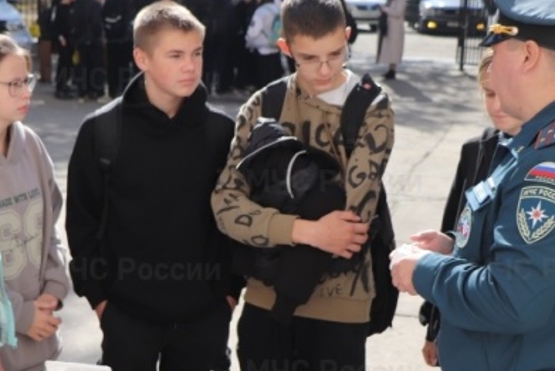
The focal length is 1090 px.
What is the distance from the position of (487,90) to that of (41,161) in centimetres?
144

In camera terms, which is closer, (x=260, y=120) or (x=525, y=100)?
(x=525, y=100)

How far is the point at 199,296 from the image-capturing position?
11.4ft

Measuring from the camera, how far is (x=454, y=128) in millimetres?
13957

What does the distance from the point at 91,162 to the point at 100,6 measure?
40.4 ft

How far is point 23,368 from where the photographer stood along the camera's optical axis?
11.3 feet

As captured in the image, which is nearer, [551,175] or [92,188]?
[551,175]

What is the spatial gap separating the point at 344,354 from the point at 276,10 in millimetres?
12974

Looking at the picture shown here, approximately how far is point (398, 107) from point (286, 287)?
12791mm

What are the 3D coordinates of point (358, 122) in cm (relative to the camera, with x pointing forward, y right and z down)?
(333, 24, -19)

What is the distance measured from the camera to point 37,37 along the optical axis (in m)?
18.0

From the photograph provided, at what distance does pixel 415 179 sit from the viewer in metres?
10.5

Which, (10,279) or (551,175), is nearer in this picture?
(551,175)

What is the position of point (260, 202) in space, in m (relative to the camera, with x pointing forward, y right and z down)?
(3.25, -0.05, 0.05)

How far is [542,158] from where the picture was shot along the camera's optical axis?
96.5 inches

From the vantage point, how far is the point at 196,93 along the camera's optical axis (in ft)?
11.5

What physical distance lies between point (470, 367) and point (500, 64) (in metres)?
0.70

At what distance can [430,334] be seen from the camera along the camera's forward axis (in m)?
3.54

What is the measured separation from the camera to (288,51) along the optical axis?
134 inches

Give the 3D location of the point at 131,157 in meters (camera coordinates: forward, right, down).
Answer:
(3.44, -0.46, -0.09)

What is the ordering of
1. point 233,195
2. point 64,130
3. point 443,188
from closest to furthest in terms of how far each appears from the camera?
point 233,195, point 443,188, point 64,130

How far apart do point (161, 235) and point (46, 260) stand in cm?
40

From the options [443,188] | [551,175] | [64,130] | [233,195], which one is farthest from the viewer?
[64,130]
